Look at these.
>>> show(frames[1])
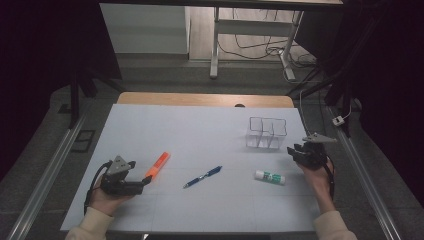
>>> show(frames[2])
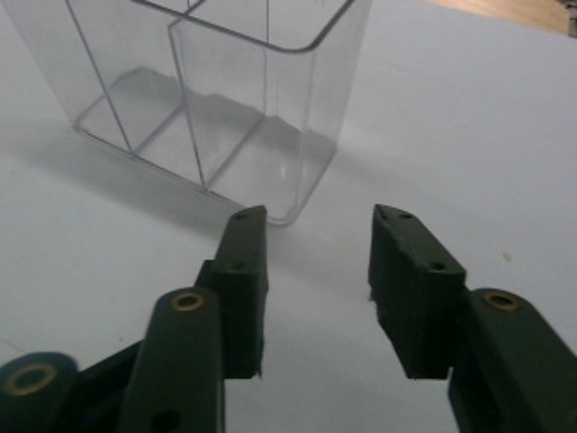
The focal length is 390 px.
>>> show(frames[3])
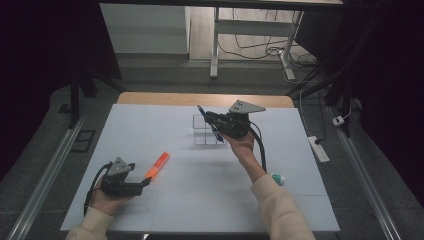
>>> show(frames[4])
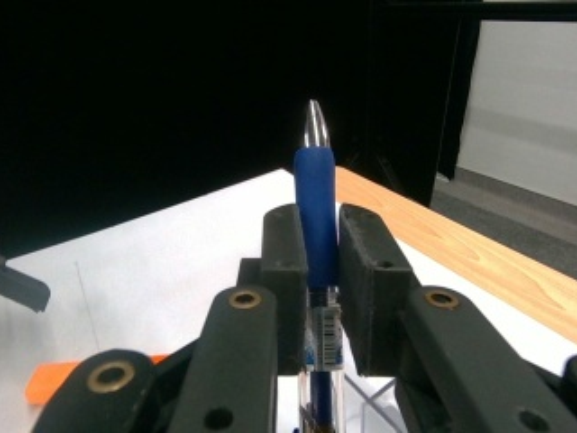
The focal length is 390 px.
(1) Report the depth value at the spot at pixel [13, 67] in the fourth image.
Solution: 81.7 centimeters
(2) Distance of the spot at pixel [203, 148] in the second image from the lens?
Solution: 15.5 centimeters
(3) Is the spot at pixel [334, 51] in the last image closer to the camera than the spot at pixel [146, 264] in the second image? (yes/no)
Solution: no
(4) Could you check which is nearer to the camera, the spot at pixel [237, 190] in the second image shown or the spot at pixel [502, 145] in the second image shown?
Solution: the spot at pixel [237, 190] in the second image shown
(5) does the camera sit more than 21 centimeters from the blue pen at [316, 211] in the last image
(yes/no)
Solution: no
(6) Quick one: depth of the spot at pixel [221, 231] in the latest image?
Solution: 45.2 centimeters
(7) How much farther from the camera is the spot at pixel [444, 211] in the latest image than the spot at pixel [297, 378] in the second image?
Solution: 149.3 centimeters
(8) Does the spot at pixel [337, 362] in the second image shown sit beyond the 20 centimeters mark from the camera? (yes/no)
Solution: no
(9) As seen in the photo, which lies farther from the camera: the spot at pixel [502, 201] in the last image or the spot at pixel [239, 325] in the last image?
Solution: the spot at pixel [502, 201] in the last image
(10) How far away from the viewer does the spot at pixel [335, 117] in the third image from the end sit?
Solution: 16.2 centimeters
